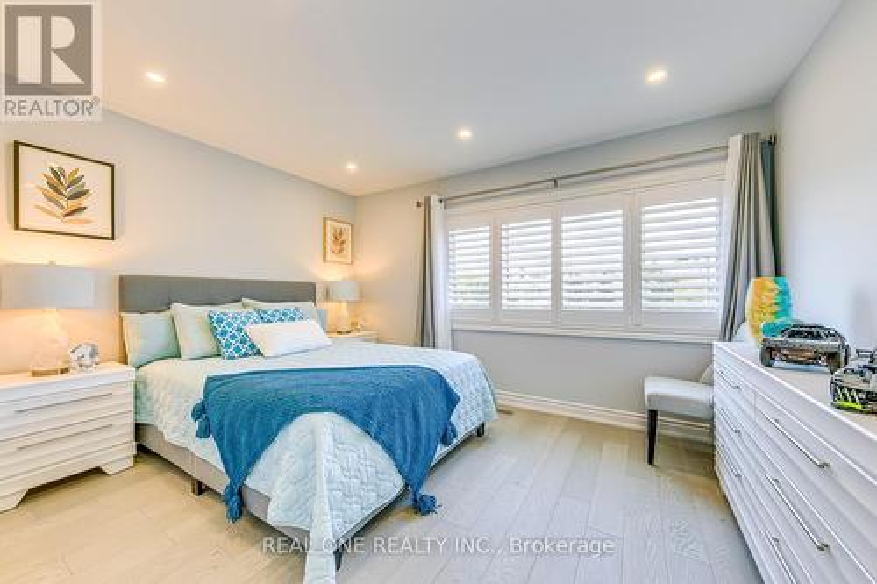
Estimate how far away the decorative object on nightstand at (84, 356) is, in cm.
220.3
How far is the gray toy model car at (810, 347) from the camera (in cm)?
132.4
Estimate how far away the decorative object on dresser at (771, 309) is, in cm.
179.8
